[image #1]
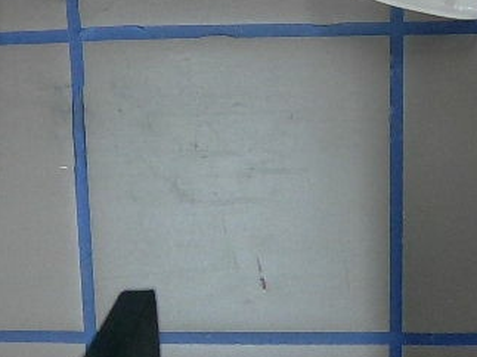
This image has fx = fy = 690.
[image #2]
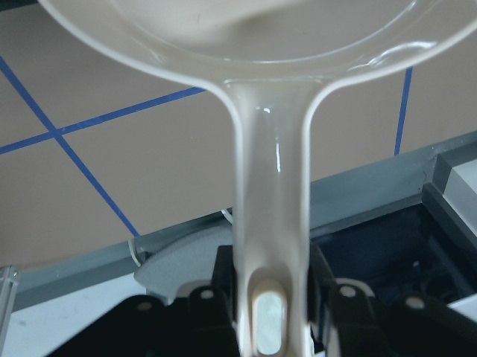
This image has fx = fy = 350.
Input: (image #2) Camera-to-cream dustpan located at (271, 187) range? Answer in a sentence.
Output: The picture puts the cream dustpan located at (271, 187) at a depth of 143 mm.
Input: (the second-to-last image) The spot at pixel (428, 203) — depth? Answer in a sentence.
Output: From the lens, the spot at pixel (428, 203) is about 506 mm away.
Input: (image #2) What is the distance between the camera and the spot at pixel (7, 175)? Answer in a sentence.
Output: The camera depth at the spot at pixel (7, 175) is 457 mm.
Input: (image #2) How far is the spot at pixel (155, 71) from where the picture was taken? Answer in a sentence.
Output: Relative to the camera, the spot at pixel (155, 71) sits at a depth of 153 mm.
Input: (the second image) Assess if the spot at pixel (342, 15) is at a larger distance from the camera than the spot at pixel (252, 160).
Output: Yes.
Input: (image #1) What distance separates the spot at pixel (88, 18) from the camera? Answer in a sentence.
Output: Measured from the camera, the spot at pixel (88, 18) is 518 mm away.
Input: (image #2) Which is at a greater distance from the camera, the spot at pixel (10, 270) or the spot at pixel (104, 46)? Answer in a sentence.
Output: Of the pair the spot at pixel (10, 270) and the spot at pixel (104, 46), the one farther out is the spot at pixel (10, 270).
